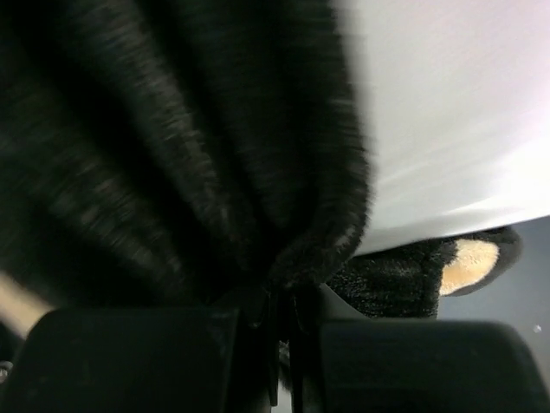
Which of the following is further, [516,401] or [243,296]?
[243,296]

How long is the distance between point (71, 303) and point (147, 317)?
12.5 centimetres

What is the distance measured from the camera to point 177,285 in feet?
0.451

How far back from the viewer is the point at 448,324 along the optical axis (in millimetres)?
35

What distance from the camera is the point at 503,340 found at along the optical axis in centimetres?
3.3

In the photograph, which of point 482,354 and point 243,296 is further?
point 243,296

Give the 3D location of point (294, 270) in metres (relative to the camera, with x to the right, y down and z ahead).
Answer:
(0.006, 0.020, 0.106)

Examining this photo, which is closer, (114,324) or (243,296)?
(114,324)

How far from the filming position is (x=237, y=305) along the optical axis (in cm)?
8.3

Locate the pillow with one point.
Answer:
(449, 111)

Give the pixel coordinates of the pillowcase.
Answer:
(215, 173)

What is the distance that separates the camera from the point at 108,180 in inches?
4.88

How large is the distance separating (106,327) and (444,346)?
0.111ft

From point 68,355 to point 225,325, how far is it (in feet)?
0.051

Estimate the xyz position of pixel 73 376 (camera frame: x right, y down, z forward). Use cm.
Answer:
(-1.9, 1.6, 3.2)

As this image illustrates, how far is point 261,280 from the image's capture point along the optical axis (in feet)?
0.341

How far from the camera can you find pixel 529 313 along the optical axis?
0.365 m

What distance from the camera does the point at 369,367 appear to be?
3.1 cm
